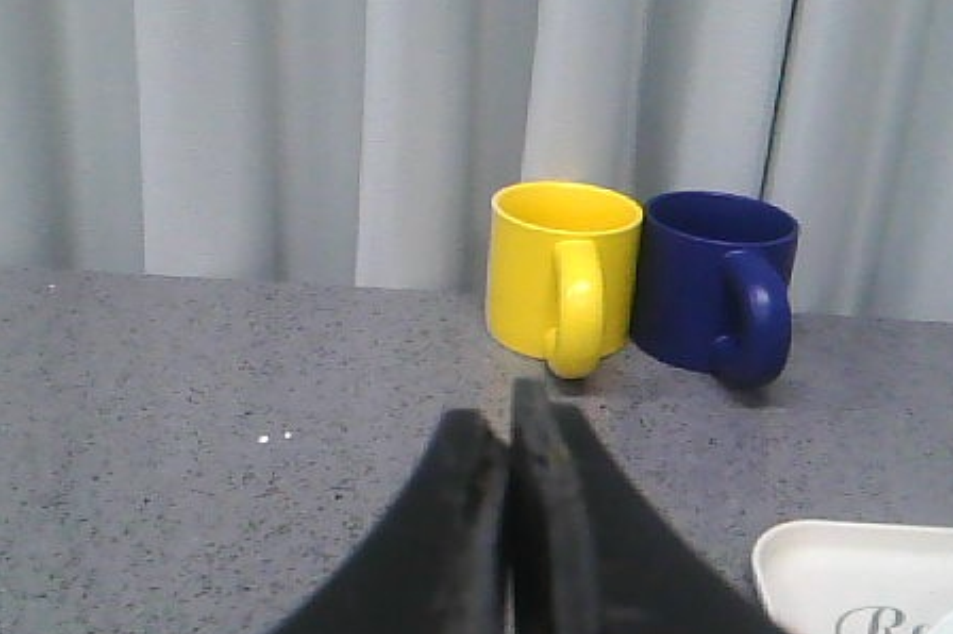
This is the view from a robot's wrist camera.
Sliding the dark blue mug seen at (713, 264) over to the tray seen at (856, 588) would move it in the image in this vertical direction: down.
Which way the yellow mug seen at (562, 237) moves to reach the dark blue mug seen at (713, 264), left or right in the image: right.
In the frame, the tray seen at (856, 588) relative to the yellow mug seen at (562, 237) is on the right.
Toward the tray seen at (856, 588), the yellow mug seen at (562, 237) must move in the image in this vertical direction: down.
